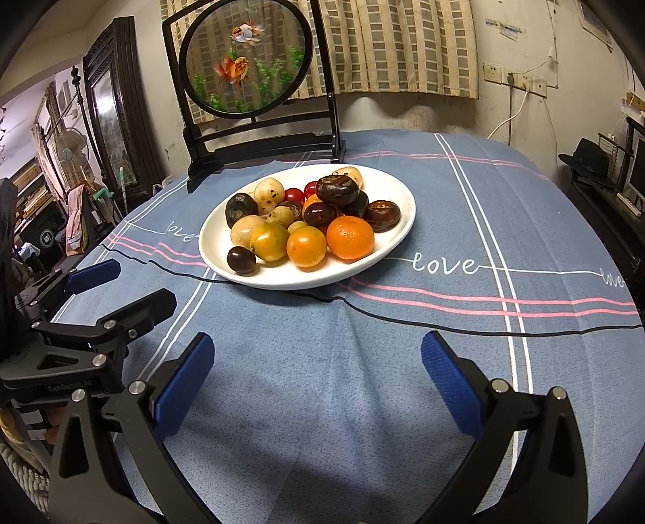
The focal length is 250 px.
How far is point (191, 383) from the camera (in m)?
0.077
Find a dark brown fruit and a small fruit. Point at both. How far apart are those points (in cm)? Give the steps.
Dark brown fruit: at (381, 215), depth ~ 25.3 cm
Small fruit: at (307, 244), depth ~ 22.0 cm
Offset in the image plane ~ 8.4 cm
Depth offset = 25.3 - 22.0 = 3.3 cm
Distance = sqrt(offset in the image plane**2 + depth offset**2) = sqrt(8.4**2 + 3.3**2) = 9.0 cm
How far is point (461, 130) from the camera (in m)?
0.838
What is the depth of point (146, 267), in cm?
29.2
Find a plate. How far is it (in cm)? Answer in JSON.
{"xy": [381, 186], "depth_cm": 31.5}
